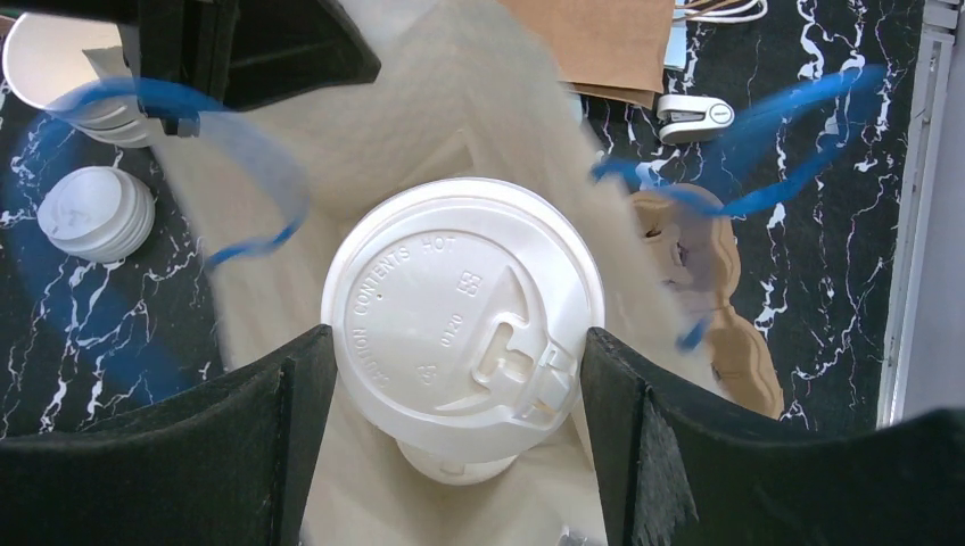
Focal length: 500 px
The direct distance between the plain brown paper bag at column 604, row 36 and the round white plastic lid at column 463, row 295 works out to 38.8 centimetres.
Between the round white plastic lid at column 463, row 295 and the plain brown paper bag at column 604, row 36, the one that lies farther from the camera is the plain brown paper bag.
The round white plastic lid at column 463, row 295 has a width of 7.6 centimetres.
